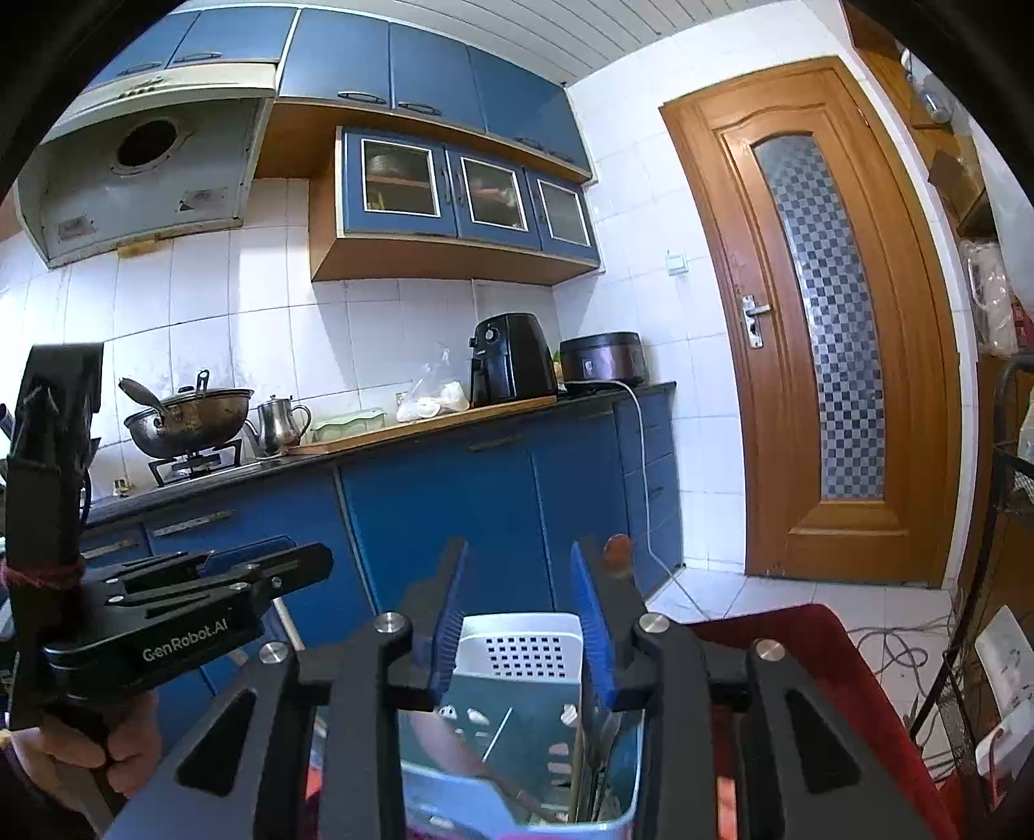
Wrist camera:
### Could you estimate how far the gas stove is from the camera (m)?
0.641

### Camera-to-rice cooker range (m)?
1.339

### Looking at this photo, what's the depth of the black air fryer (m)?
1.155

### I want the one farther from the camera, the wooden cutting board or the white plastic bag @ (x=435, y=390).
white plastic bag

